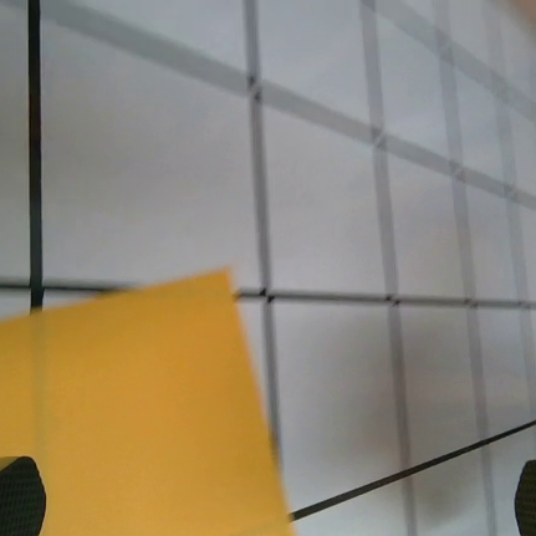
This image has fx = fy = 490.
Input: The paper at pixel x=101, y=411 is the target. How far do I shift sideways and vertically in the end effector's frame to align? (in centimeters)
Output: Left: 6.0 cm; down: 3.6 cm
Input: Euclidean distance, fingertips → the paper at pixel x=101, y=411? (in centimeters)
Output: Approximately 9.5 cm
